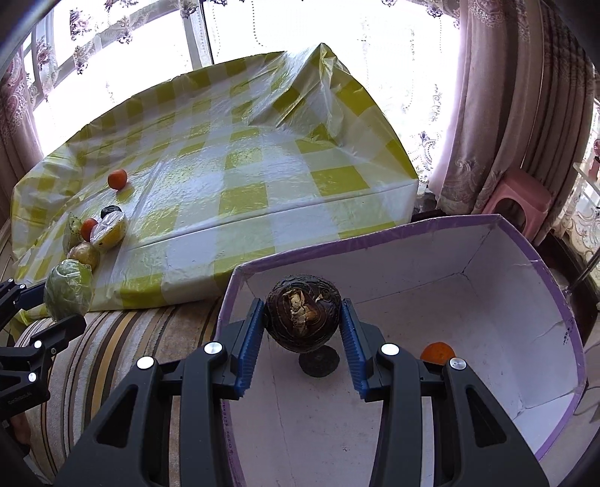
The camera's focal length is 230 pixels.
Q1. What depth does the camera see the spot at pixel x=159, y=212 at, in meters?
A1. 0.260 m

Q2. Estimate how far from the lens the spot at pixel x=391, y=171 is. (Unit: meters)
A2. 0.255 m

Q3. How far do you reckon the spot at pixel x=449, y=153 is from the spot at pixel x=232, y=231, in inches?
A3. 40.9 in

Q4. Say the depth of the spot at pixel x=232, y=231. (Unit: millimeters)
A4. 219 mm

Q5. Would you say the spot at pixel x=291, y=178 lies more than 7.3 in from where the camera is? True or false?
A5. True

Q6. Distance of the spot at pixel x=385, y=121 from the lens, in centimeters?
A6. 25.2 cm

